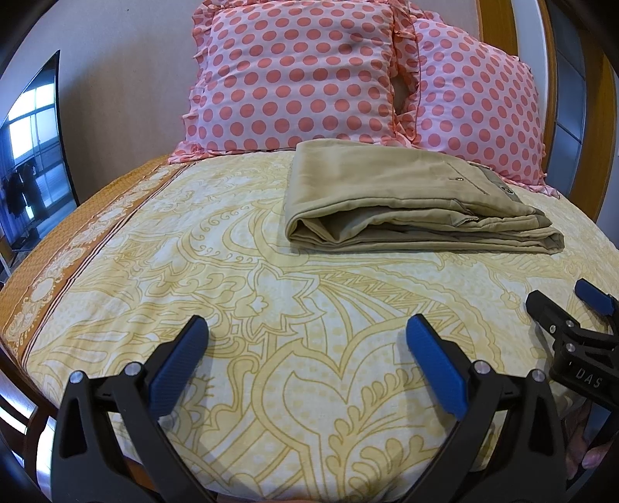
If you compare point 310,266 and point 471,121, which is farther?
point 471,121

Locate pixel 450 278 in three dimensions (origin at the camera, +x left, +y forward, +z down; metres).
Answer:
(-0.100, 0.147, 0.017)

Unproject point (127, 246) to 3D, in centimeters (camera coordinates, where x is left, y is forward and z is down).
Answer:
(17.4, 17.9, -0.7)

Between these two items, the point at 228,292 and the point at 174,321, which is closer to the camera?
the point at 174,321

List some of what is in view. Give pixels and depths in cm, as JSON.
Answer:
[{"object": "folded khaki pants", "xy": [406, 201], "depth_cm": 16.4}, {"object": "yellow patterned bedspread", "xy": [194, 271], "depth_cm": 15.2}]

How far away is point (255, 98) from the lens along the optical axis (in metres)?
0.38

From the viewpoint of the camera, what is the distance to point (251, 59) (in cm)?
34.9

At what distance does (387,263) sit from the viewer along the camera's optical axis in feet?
0.53

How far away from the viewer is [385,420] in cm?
7.9

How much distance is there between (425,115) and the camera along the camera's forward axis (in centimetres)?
40.7

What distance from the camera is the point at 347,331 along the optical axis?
0.12 m

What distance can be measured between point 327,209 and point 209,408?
14.0 centimetres

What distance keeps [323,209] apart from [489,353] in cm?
14.2

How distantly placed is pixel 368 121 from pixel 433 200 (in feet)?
1.03

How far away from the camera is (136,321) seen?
114 millimetres

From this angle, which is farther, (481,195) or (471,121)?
(471,121)

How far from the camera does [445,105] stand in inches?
14.46

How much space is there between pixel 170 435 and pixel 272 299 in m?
0.10
